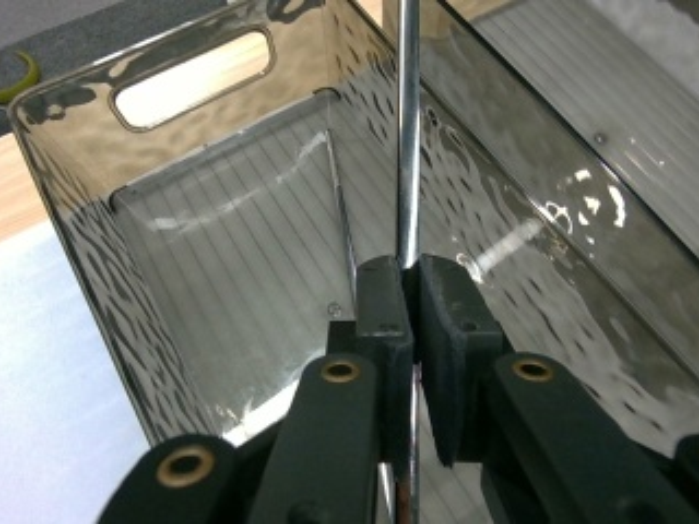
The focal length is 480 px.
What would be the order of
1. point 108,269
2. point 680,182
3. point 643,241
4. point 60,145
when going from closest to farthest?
point 643,241
point 108,269
point 60,145
point 680,182

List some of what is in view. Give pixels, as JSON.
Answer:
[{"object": "metal chopstick", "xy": [407, 132]}]

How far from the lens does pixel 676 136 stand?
270 mm

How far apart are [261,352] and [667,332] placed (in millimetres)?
177

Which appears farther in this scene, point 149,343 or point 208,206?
point 208,206

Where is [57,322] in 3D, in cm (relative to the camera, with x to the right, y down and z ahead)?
(-14.5, 3.0, 24.1)

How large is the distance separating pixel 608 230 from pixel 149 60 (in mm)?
214

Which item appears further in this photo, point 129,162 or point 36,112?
point 129,162

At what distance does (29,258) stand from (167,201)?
7.6 centimetres

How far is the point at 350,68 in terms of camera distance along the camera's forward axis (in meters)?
0.260

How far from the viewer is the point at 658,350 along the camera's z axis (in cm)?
15.1

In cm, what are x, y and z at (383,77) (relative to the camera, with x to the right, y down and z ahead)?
(1.6, -8.9, 22.9)

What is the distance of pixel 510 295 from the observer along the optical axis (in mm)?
227

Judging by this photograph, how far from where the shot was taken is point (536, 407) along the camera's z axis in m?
0.061

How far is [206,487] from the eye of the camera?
53 millimetres

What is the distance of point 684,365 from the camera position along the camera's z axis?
0.145 metres

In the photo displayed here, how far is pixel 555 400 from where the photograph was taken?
0.063 meters

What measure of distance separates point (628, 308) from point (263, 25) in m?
0.205
